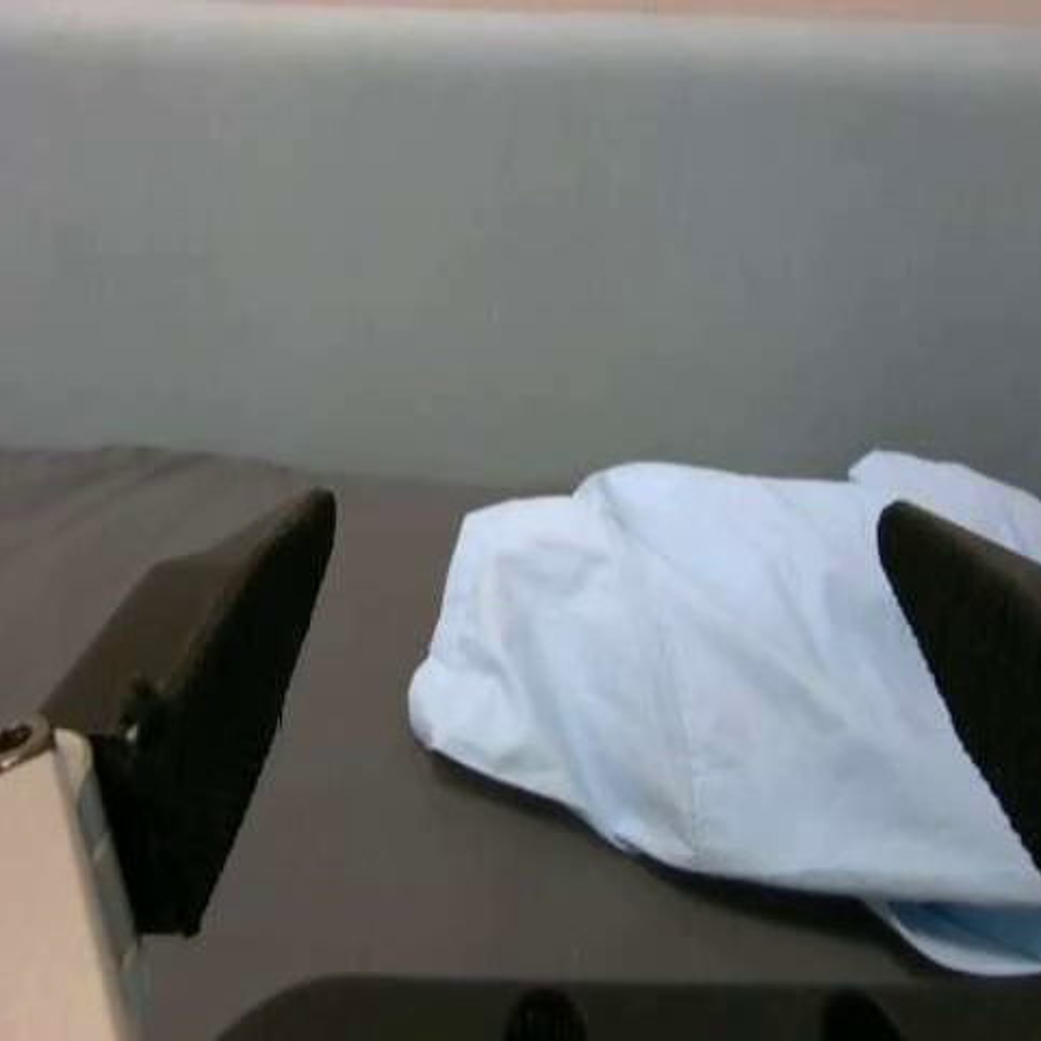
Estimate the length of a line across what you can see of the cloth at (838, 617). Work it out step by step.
True size ≈ 28.5 cm
Opposite edges: (792, 887), (866, 458)
Apparent size = sqrt((866 - 792)^2 + (887 - 458)^2) = 435 px
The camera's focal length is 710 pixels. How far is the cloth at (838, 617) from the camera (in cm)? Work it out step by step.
Depth = focal length * true size / apparent size = 710 * 28.5 / 435 = 46.5 cm
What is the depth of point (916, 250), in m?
0.707
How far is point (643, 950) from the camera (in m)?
0.360
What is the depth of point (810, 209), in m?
0.703
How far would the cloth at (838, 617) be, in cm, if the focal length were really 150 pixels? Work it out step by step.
Depth = focal length * true size / apparent size = 150 * 28.5 / 435 = 9.8 cm
